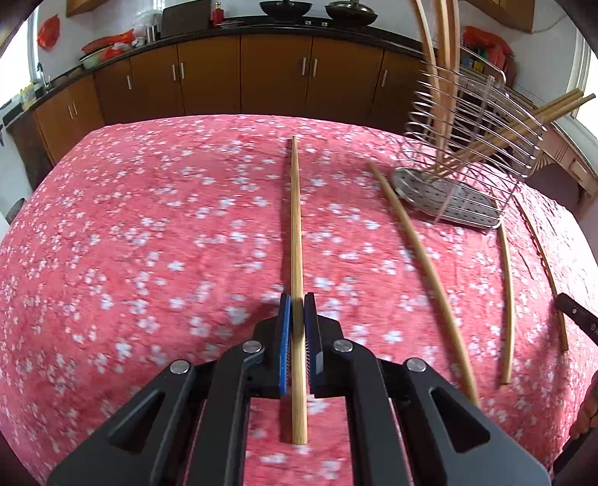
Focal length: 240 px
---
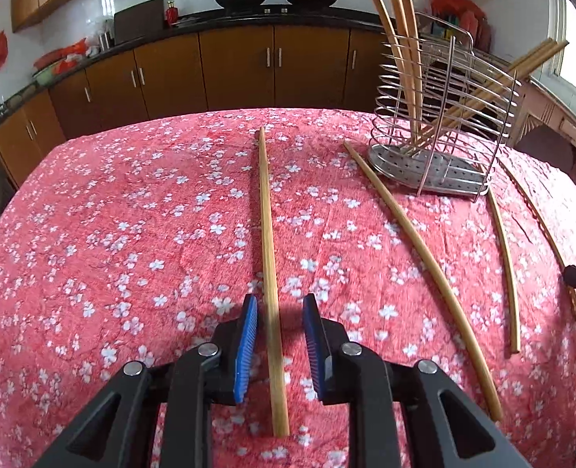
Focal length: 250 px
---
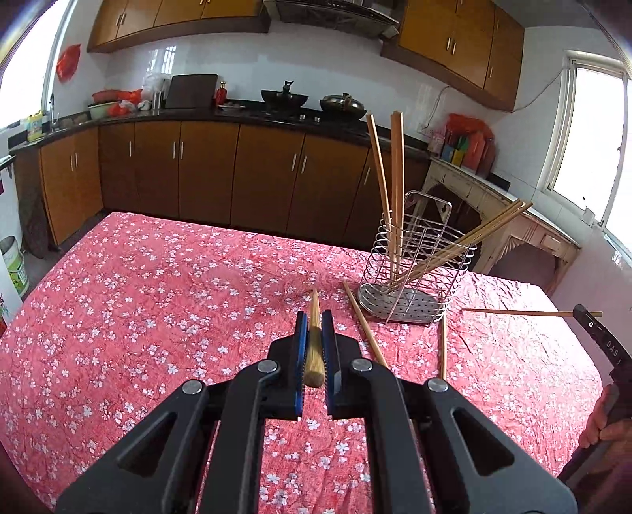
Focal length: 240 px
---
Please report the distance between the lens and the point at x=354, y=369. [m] 0.071 m
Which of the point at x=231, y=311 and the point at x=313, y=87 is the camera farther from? the point at x=313, y=87
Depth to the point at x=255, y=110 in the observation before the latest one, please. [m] 0.296 m
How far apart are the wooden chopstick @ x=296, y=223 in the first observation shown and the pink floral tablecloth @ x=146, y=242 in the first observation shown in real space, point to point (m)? 0.111 m
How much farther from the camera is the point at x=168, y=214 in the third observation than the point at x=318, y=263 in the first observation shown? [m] 1.295 m
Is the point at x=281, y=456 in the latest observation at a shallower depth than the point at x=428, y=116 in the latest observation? yes
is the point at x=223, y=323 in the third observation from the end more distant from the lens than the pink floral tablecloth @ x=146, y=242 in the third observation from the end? no
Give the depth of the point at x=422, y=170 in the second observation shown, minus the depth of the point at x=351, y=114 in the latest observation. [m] -1.142 m
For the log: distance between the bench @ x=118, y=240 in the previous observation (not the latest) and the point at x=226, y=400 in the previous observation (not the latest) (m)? 0.148 m
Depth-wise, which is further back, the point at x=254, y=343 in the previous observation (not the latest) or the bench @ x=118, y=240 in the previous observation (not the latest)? the bench @ x=118, y=240 in the previous observation (not the latest)
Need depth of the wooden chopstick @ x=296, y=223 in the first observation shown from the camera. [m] 0.165 m
